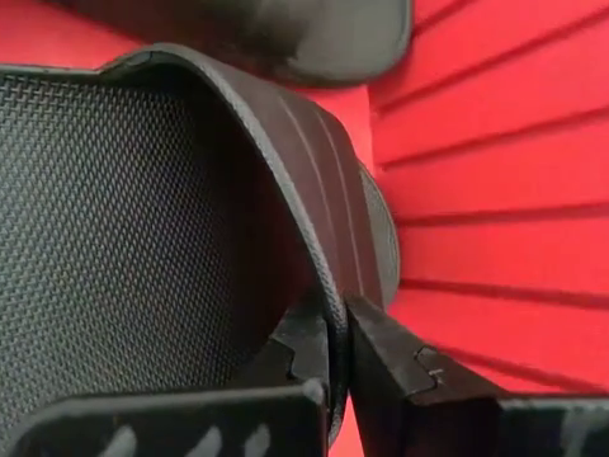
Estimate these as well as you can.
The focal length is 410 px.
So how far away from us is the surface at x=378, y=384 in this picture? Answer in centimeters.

About 6.9 cm.

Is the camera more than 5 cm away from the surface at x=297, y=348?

Yes.

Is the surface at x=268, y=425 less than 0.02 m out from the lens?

No.

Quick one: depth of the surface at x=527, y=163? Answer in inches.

About 6.8 in.

